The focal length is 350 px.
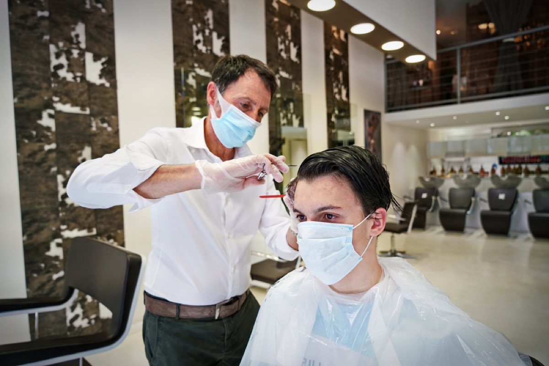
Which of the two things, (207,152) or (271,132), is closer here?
(207,152)

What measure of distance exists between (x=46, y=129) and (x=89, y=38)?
2.75 ft

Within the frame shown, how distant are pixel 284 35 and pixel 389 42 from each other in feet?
4.85

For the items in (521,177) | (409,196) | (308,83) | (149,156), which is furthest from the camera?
(409,196)

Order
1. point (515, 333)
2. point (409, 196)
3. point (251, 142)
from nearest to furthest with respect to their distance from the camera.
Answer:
point (515, 333)
point (251, 142)
point (409, 196)

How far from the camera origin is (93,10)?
113 inches

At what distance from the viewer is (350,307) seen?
1118mm

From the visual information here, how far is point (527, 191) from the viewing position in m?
6.46

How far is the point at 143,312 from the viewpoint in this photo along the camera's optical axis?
3.22m

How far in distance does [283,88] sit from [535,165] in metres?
6.54

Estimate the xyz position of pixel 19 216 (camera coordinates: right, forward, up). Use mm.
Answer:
(-1870, 2537, -243)

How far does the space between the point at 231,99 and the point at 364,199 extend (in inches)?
25.3

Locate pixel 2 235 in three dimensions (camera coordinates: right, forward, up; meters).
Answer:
(-1.94, 2.47, -0.37)

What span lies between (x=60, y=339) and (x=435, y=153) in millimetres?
9000

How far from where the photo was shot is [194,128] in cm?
144

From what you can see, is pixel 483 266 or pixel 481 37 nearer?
pixel 483 266

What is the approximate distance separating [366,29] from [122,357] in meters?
3.85

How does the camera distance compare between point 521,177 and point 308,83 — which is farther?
point 521,177

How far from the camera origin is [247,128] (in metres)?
1.37

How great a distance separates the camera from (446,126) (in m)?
8.60

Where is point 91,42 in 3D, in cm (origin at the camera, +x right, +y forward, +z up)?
(-151, 285, 116)

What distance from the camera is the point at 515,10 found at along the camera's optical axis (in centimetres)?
720

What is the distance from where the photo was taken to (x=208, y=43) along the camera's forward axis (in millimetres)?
3814
